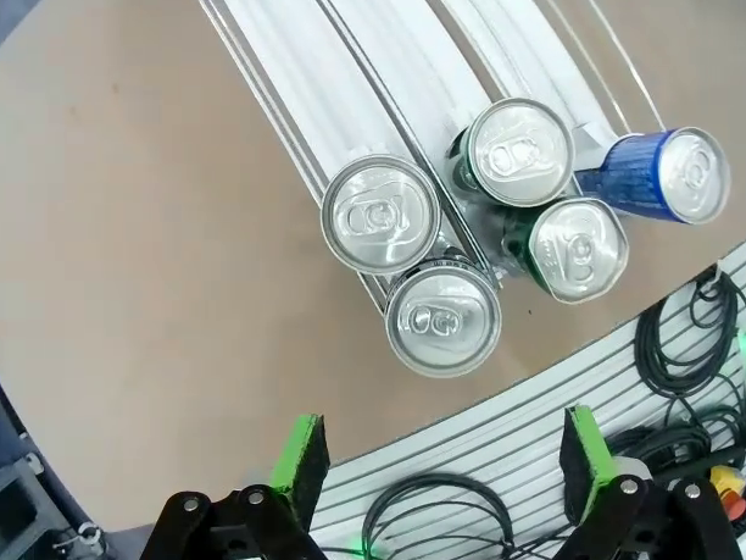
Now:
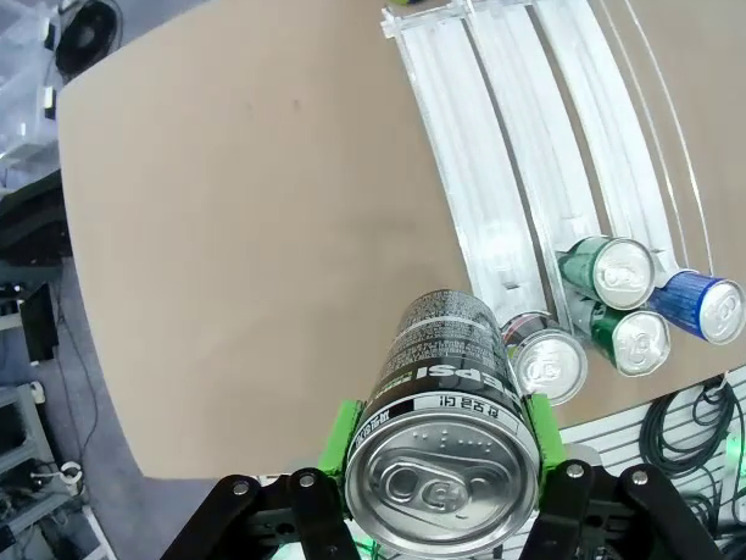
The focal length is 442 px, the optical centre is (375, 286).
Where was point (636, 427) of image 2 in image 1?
[627, 350]
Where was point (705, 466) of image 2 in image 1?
[721, 373]
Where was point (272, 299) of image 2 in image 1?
[144, 313]
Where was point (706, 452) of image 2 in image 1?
[718, 356]
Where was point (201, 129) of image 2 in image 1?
[37, 152]
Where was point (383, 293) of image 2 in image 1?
[254, 272]
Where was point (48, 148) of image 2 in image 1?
out of view
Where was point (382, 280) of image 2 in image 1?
[248, 256]
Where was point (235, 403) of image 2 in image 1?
[149, 437]
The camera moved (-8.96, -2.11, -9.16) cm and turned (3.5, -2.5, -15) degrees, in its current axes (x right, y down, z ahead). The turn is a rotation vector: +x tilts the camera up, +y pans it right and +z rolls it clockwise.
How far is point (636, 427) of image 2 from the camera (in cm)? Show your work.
Match in image 1: (627, 350)
Lens distortion: too large to triangulate
Depth ≈ 56.8 cm
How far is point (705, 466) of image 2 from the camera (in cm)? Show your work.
Match in image 1: (721, 373)
Lens distortion: too large to triangulate
Depth ≈ 54.8 cm
